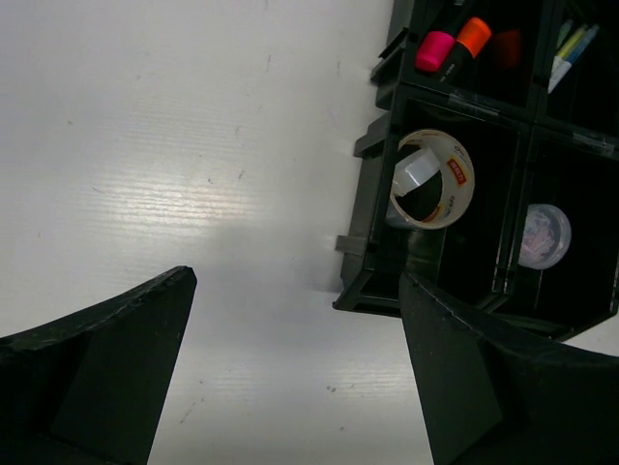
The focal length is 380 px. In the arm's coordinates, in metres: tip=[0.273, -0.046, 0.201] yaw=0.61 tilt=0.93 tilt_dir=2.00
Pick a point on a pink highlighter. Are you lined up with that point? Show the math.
Pink highlighter: at (439, 41)
Going straight down, the gripper lands at: (252, 261)
Error right in the picture ≈ 0.166 m
Error up in the picture ≈ 0.204 m
Picture right, in the arm's axes = (cos(yaw), sin(yaw)) = (cos(0.61), sin(0.61)) = (0.820, 0.573)
Picture up, in the arm's axes = (-sin(yaw), cos(yaw)) = (-0.573, 0.820)
Move = error right × picture right + error up × picture up = 0.166 × (0.820, 0.573) + 0.204 × (-0.573, 0.820) = (0.019, 0.262) m
New position = tip + move = (0.273, -0.046) + (0.019, 0.262) = (0.292, 0.216) m
Length of the move = √(0.019² + 0.262²) = 0.263 m
Lined up (within 0.02 m)? 0.263 ≥ 0.02, so no
